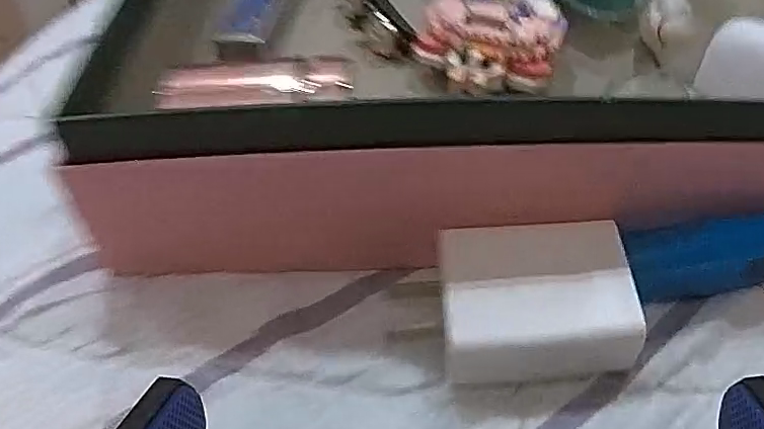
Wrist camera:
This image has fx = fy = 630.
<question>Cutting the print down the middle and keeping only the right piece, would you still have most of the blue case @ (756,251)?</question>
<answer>yes</answer>
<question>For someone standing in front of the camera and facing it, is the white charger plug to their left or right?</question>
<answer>left</answer>
